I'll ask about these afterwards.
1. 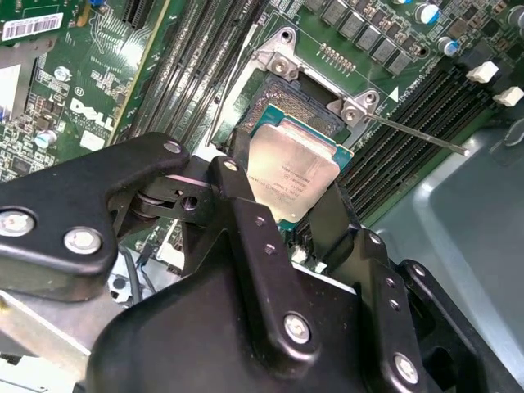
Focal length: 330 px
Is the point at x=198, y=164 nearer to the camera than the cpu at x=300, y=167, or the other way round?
point at x=198, y=164
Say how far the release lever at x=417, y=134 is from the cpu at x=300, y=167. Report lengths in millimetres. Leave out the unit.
51
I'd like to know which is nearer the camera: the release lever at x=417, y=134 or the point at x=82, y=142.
release lever at x=417, y=134
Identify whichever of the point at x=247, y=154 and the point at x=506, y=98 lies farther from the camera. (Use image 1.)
point at x=506, y=98
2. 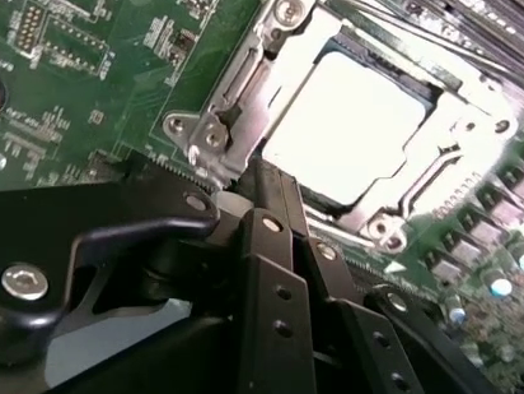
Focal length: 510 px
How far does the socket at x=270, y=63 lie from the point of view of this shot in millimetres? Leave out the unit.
157
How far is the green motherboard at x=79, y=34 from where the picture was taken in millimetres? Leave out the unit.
158
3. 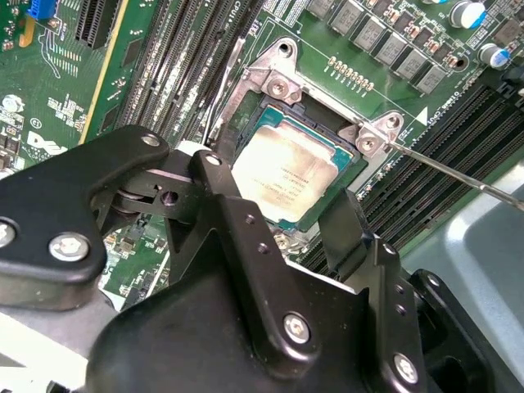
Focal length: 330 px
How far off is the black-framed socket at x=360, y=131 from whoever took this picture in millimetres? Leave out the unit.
140
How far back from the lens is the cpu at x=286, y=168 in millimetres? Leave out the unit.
148
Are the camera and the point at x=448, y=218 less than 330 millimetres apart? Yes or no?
Yes.
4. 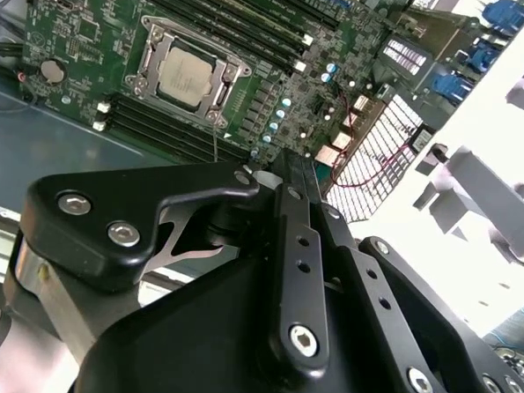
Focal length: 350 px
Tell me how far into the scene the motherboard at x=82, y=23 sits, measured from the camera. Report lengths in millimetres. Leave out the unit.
299
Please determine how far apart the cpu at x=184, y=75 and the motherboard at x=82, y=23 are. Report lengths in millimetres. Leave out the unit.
97
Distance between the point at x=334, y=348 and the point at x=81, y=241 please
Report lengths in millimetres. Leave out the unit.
55
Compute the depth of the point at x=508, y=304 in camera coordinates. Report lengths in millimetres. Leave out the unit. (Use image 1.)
130
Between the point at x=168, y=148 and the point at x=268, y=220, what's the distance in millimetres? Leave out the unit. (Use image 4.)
271
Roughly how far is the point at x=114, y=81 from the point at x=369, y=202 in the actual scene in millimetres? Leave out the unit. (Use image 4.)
254
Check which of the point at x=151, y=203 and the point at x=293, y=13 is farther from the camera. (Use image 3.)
point at x=293, y=13
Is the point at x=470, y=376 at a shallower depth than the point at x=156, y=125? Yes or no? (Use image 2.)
Yes.
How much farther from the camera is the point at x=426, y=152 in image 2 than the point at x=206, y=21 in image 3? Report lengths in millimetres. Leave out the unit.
52
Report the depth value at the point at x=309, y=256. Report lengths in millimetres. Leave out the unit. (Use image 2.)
119
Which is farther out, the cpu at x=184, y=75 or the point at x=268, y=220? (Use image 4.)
cpu at x=184, y=75
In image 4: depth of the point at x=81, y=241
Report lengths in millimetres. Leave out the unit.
67
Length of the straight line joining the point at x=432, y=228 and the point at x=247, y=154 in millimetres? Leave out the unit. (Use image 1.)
121
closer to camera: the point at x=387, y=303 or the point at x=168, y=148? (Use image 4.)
point at x=387, y=303
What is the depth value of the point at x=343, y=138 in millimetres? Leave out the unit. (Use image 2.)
168
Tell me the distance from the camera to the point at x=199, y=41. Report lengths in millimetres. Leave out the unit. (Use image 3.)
126
